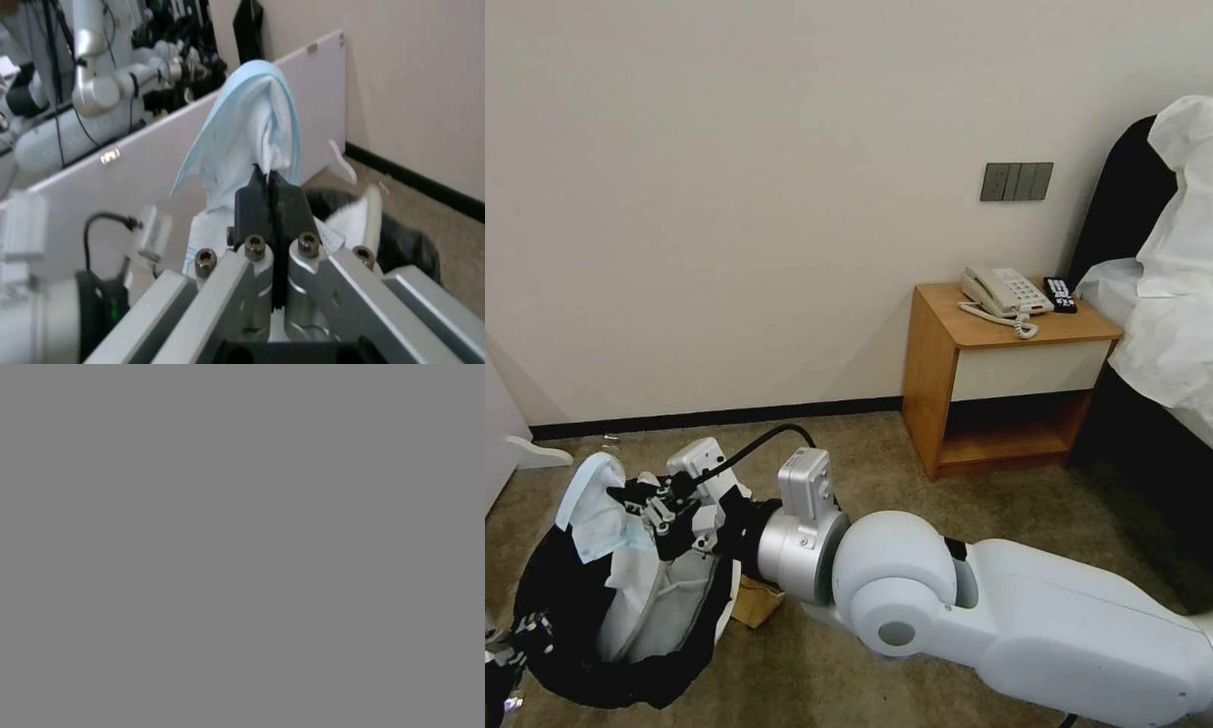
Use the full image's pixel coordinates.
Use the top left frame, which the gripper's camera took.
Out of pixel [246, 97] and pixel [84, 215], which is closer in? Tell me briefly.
Closer: pixel [246, 97]
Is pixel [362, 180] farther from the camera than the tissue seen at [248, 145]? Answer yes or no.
Yes
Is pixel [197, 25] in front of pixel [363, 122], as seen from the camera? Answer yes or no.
No
